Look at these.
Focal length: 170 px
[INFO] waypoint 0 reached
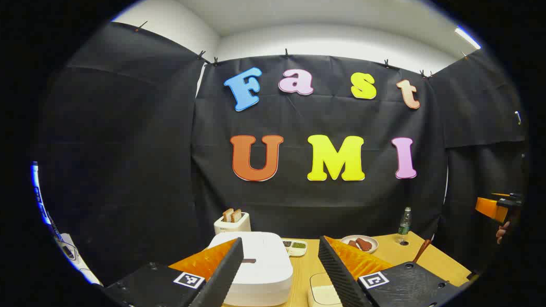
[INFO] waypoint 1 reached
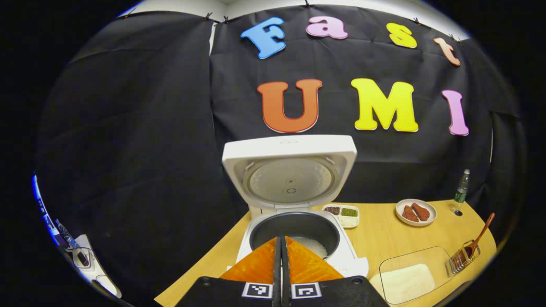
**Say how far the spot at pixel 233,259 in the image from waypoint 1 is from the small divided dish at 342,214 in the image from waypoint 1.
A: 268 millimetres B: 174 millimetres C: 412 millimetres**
C

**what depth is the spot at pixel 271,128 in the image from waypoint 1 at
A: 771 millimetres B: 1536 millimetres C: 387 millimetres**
A

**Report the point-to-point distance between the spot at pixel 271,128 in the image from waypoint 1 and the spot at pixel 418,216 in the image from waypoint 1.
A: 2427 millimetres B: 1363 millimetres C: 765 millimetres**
C

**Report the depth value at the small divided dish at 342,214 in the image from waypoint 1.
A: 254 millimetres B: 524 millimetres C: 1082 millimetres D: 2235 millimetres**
B

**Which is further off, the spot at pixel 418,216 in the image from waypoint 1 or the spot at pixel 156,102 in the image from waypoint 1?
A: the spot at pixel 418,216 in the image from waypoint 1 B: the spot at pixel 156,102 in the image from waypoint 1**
B

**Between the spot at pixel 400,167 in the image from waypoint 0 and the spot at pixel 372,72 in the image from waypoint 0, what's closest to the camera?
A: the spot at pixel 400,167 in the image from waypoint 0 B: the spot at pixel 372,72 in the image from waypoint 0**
A

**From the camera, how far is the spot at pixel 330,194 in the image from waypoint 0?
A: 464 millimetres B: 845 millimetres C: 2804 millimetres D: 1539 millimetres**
B

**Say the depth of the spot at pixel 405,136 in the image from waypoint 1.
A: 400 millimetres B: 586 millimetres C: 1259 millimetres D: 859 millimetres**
B

